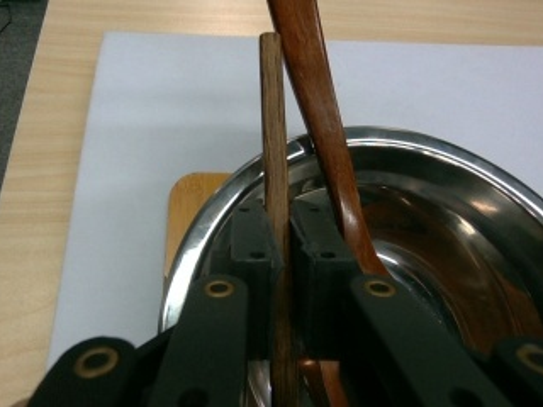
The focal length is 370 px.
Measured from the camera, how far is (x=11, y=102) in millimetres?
927

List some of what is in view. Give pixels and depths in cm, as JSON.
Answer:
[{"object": "spoon", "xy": [323, 111], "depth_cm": 9.7}, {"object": "steel bowl", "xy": [470, 211], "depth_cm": 13.7}, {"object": "thin wooden stick", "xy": [274, 143], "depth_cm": 9.3}]

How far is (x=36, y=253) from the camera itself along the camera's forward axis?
6.42 inches

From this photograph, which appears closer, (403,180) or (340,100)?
(403,180)

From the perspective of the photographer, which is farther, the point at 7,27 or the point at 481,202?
the point at 7,27

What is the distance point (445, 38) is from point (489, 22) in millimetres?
45

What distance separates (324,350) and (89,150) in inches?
5.64

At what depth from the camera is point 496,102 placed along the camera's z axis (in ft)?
0.718

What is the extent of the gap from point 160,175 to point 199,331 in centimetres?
12.1

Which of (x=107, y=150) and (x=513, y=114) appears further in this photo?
(x=513, y=114)

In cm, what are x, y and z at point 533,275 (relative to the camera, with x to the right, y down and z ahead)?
(8.7, 2.4, 12.9)

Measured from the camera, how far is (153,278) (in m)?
0.148

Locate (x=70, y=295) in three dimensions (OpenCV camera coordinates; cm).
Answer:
(-8.0, 3.7, 14.0)

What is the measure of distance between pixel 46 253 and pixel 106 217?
0.124 ft

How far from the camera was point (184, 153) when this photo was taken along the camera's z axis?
17.5cm

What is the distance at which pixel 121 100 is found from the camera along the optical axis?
0.599ft

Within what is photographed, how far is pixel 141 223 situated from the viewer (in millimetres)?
157

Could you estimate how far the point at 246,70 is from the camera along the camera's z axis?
204 millimetres
